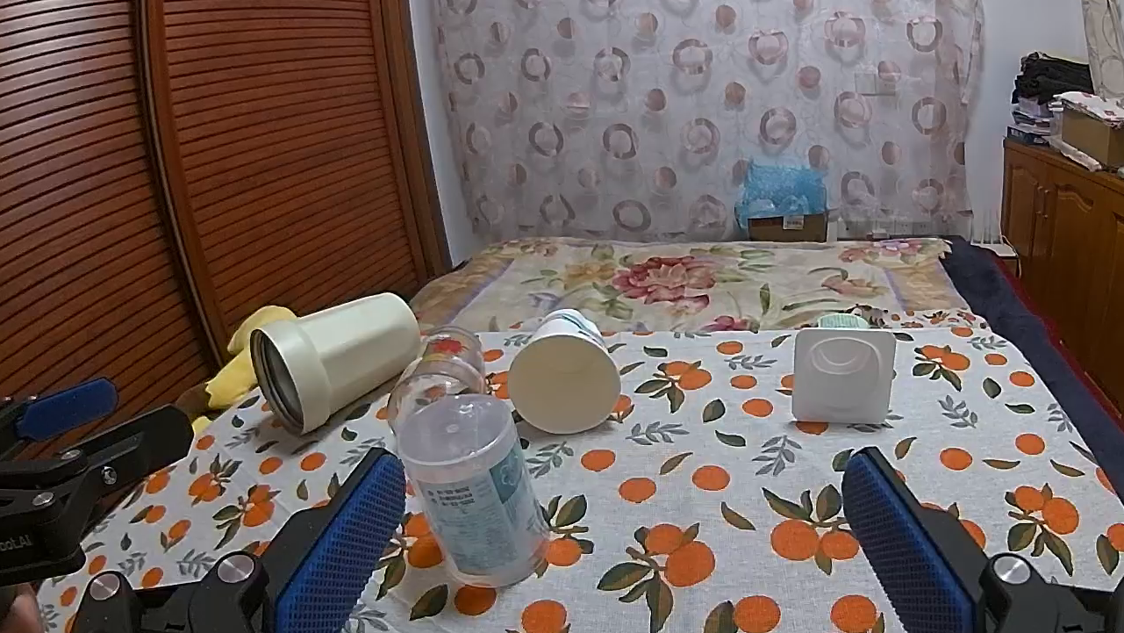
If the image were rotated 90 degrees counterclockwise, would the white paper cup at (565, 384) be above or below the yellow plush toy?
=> above
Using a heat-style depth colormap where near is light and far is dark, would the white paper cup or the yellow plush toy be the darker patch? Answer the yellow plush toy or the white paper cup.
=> the yellow plush toy
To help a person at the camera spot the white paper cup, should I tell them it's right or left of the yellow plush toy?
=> right
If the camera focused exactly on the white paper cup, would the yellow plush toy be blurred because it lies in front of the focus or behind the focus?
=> behind the focus
